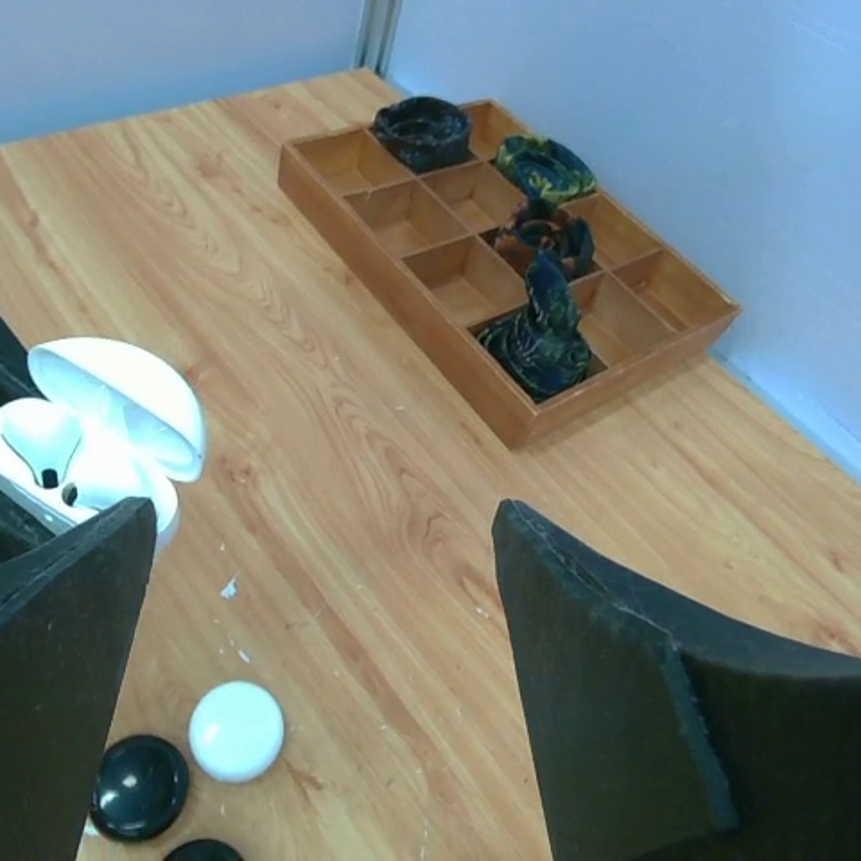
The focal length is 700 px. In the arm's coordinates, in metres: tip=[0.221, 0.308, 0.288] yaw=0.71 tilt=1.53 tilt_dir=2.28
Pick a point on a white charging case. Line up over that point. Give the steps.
White charging case: at (124, 393)
Going straight down, the gripper lands at: (242, 776)
Offset right in the image ≈ -0.045 m
Offset up in the image ≈ 0.023 m
Image right, in the arm's axes = (cos(yaw), sin(yaw)) = (cos(0.71), sin(0.71)) = (0.758, 0.652)
Image up, in the arm's axes = (-sin(yaw), cos(yaw)) = (-0.652, 0.758)
Move = offset right · image right + offset up · image up = -0.045 · (0.758, 0.652) + 0.023 · (-0.652, 0.758) = (-0.049, -0.012) m
New position = tip + move = (0.221, 0.308) + (-0.049, -0.012) = (0.172, 0.296) m
Distance to move = √((-0.049)² + (-0.012)²) = 0.050 m
Lined up before the move (within 0.02 m)? 0.050 ≥ 0.02, so no
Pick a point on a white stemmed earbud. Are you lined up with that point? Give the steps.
White stemmed earbud: at (43, 434)
Going straight down, the gripper lands at: (242, 776)
Offset right in the image ≈ -0.061 m
Offset up in the image ≈ 0.016 m
Image right, in the arm's axes = (cos(yaw), sin(yaw)) = (cos(0.71), sin(0.71)) = (0.758, 0.652)
Image up, in the arm's axes = (-sin(yaw), cos(yaw)) = (-0.652, 0.758)
Move = offset right · image right + offset up · image up = -0.061 · (0.758, 0.652) + 0.016 · (-0.652, 0.758) = (-0.057, -0.028) m
New position = tip + move = (0.221, 0.308) + (-0.057, -0.028) = (0.164, 0.280) m
Distance to move = √((-0.057)² + (-0.028)²) = 0.064 m
Lined up (within 0.02 m)? 0.064 ≥ 0.02, so no
